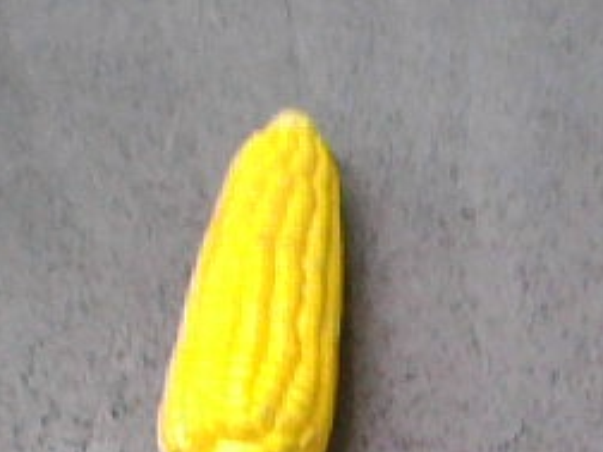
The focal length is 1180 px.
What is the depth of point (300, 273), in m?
0.365
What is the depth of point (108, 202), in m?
0.465
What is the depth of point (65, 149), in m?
0.492
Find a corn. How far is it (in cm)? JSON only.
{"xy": [245, 412], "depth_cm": 32.4}
